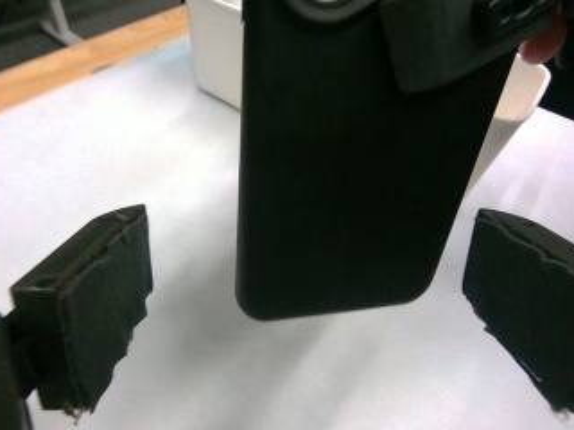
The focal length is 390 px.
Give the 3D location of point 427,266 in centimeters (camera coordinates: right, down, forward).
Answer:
(5.1, 1.9, 14.4)

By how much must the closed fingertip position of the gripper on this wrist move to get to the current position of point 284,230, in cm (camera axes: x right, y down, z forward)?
(-0.6, -0.3, 0.7)

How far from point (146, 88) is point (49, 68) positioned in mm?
131

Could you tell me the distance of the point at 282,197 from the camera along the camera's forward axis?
11.5cm

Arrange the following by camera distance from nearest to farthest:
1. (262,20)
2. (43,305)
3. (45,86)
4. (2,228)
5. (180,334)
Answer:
(43,305), (262,20), (180,334), (2,228), (45,86)

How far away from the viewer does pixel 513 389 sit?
0.22 meters

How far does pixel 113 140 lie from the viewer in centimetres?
31.8

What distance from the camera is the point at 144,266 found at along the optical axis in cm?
9.0

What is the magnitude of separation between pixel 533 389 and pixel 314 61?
0.23m

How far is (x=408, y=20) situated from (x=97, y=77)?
14.37 inches

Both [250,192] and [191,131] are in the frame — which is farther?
[191,131]

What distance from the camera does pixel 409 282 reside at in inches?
5.74

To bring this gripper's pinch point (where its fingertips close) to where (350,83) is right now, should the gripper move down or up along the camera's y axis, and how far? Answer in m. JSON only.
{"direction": "up", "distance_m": 0.042}

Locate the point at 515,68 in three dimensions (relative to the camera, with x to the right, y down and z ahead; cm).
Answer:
(16.6, -10.6, 28.7)

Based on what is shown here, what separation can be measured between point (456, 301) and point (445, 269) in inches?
0.97

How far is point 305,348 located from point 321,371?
1.5cm

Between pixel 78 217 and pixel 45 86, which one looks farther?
pixel 45 86

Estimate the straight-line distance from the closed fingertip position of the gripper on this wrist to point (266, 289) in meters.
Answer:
0.03

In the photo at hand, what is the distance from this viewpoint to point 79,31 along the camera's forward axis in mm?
1641

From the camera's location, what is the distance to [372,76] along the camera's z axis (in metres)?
0.10

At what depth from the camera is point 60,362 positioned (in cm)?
6.2

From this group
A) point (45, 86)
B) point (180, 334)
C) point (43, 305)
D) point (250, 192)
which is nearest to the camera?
point (43, 305)

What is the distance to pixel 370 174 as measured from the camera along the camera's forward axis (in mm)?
118

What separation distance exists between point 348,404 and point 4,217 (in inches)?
9.83

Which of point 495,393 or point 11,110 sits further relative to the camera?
point 11,110

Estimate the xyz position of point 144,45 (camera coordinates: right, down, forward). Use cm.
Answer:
(-17.1, -20.3, 46.0)

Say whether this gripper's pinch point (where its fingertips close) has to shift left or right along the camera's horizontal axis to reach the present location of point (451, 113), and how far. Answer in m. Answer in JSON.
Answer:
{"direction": "right", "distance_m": 0.042}
